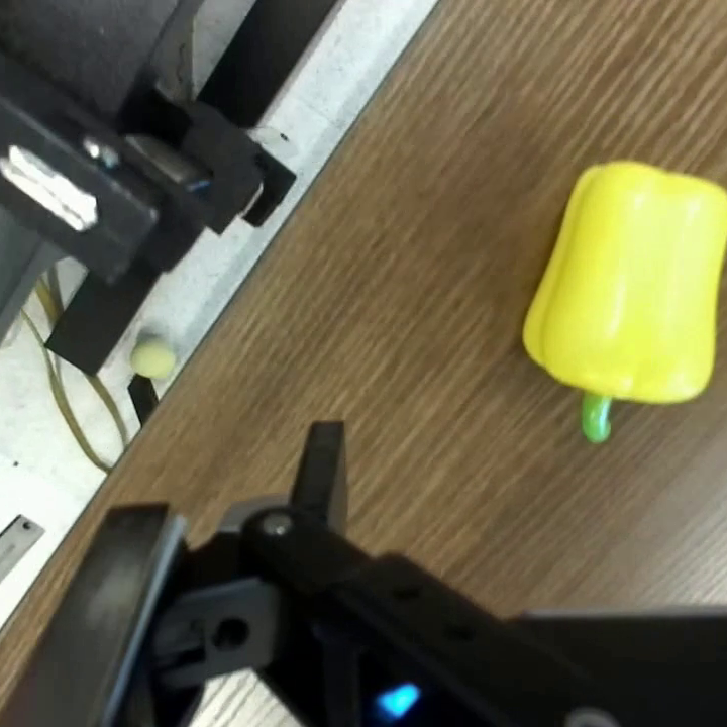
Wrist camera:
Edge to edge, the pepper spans fifty millimetres.
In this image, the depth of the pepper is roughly one hundred ninety-two millimetres.
